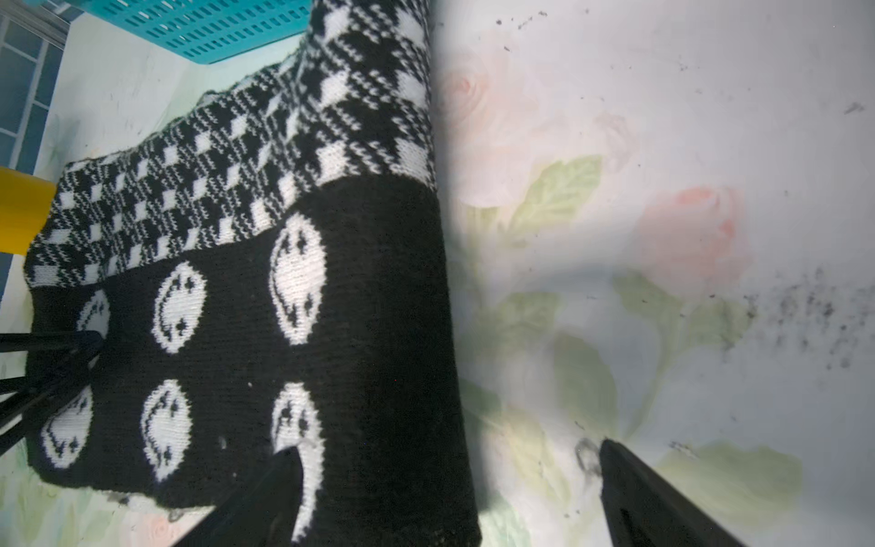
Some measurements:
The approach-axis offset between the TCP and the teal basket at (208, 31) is 26.2 centimetres.
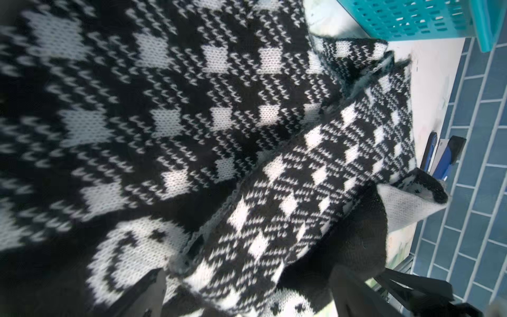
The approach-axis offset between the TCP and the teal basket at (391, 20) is 17.4 centimetres.
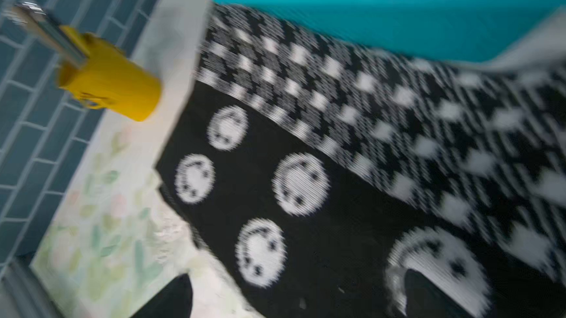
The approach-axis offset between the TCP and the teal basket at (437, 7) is 12.0 centimetres.
